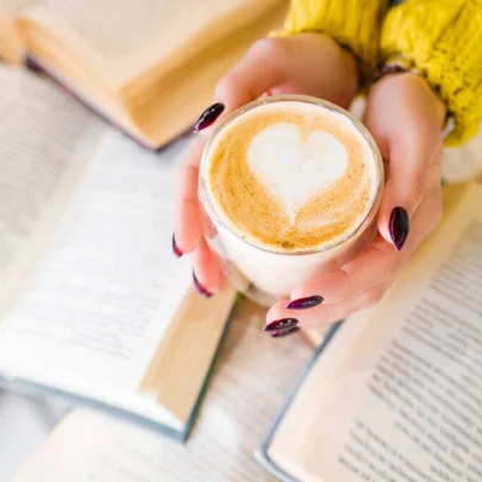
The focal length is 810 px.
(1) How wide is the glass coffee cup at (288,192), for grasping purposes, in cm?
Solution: 8.2
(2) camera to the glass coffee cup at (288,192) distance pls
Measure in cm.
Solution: 36.4
